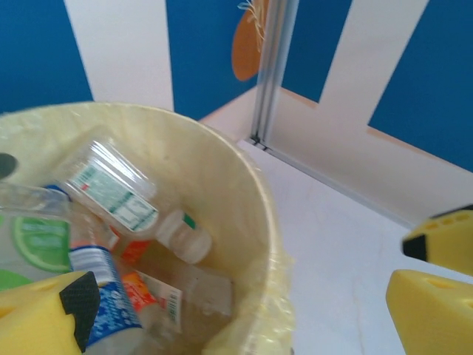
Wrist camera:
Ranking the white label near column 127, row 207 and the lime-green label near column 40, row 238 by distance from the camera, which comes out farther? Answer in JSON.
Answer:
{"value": "white label"}
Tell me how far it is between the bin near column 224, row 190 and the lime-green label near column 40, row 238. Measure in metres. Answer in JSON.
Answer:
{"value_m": 0.133}
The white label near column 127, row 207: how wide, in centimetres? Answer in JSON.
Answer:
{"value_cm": 2.8}
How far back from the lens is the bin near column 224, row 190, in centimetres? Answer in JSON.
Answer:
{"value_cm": 24.7}
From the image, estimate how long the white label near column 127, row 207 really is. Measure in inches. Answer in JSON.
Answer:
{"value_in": 2.9}
